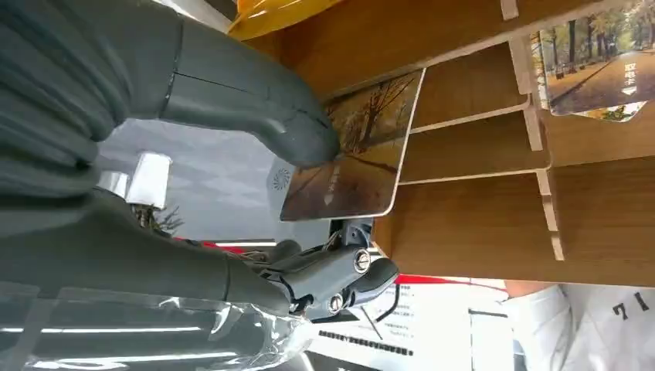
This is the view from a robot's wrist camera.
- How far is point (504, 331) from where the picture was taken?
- 507.9 centimetres
